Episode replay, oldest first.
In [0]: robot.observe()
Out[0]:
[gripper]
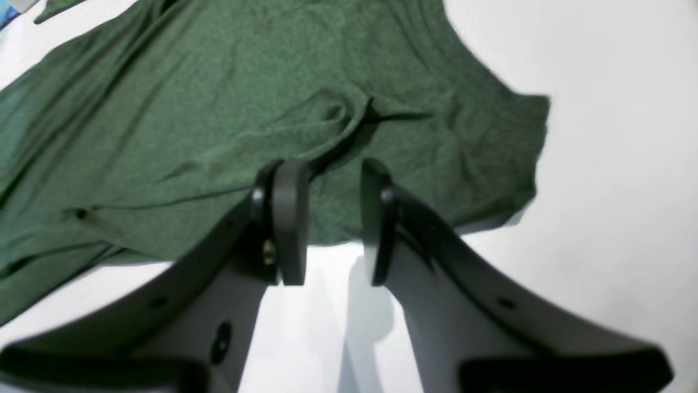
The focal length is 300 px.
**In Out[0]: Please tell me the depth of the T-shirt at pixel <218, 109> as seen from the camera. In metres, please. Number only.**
0.280

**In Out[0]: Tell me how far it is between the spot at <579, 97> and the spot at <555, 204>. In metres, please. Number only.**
0.080

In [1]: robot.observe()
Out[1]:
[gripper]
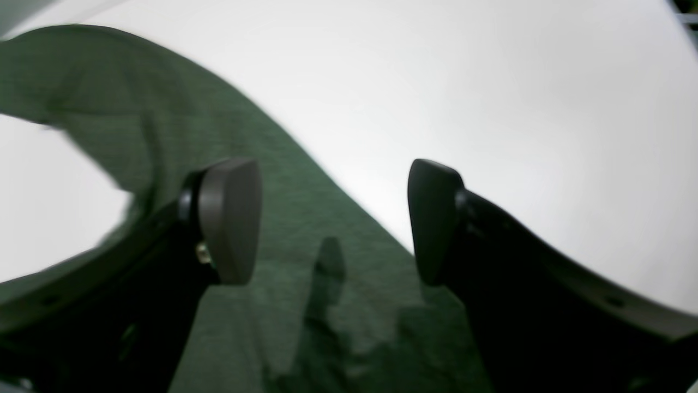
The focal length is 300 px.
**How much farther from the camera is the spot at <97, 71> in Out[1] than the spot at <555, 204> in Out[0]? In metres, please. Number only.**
0.148

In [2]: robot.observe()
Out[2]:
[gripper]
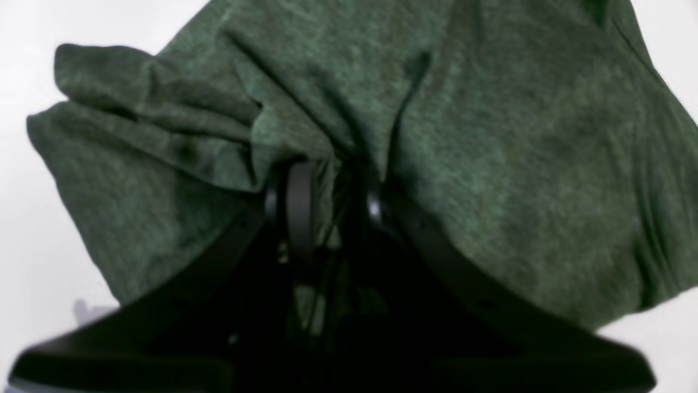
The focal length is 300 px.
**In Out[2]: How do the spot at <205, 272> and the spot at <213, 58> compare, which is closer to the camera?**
spot at <205, 272>

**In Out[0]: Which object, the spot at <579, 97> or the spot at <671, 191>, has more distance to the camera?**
spot at <579, 97>

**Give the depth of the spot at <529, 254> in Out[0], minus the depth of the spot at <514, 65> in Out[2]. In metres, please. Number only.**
0.064

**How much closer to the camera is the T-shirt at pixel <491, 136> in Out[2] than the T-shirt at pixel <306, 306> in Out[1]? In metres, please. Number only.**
0.118

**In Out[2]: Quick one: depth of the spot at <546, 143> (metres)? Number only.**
0.113

